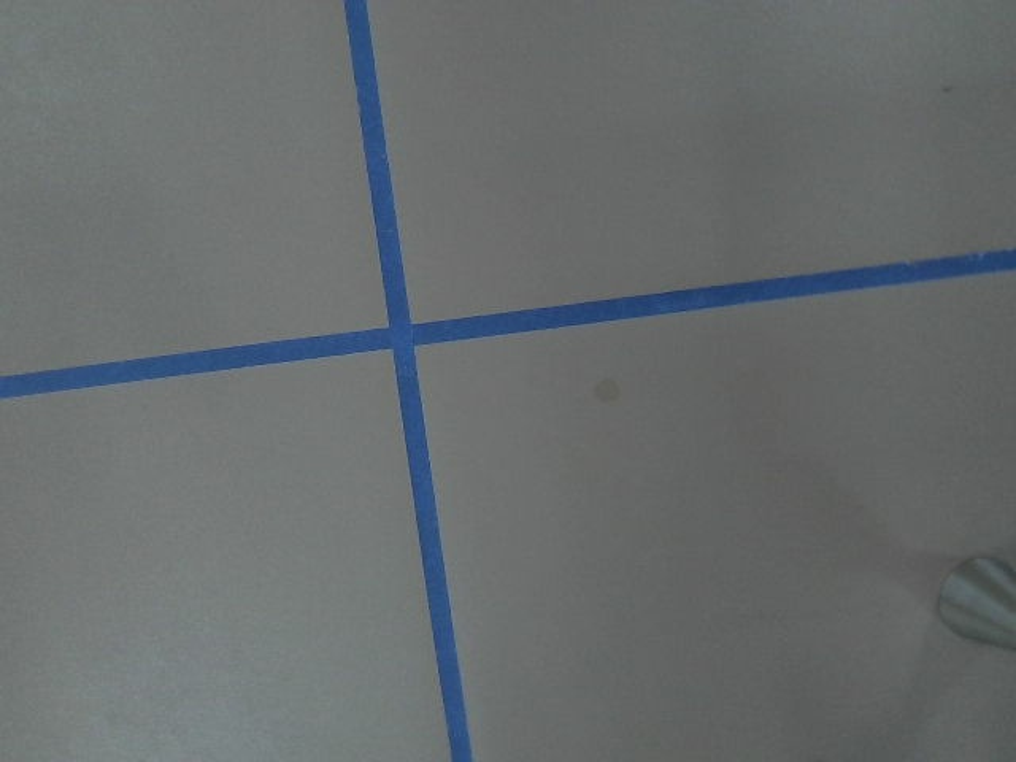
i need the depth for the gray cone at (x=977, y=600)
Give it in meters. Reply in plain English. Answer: The distance between the lens and the gray cone at (x=977, y=600) is 0.35 meters.
